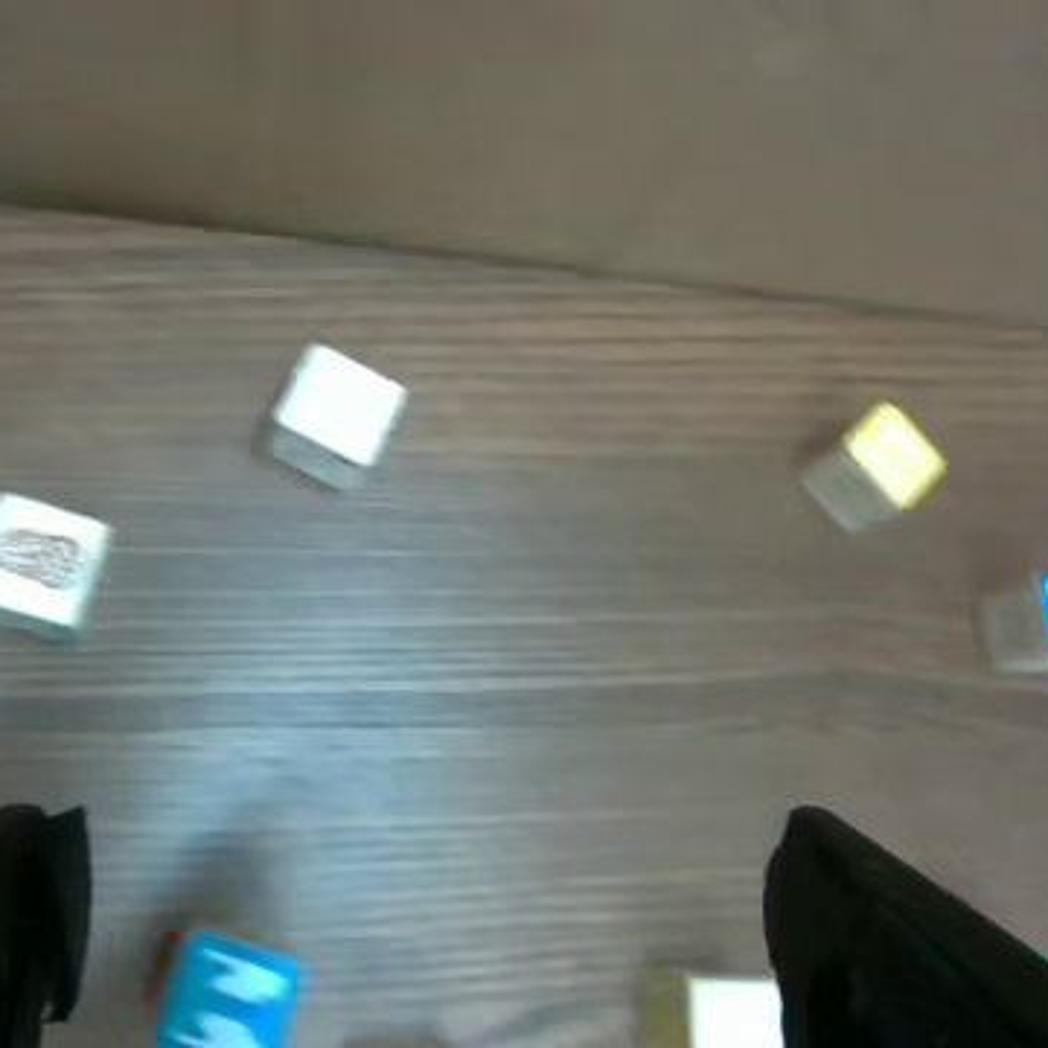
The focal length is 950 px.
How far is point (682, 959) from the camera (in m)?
0.300
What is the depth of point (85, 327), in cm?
31.5
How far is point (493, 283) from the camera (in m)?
0.361
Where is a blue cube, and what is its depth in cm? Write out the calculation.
Position in the image: (222, 988)
Edge pixels: (164, 988), (295, 988)
Size in the image = 295 − 164 = 131 px
Real size ≈ 3.3 cm
Distance from the camera = focal length × real size / size in the image = 950 × 3.3 / 131 = 23.9 cm
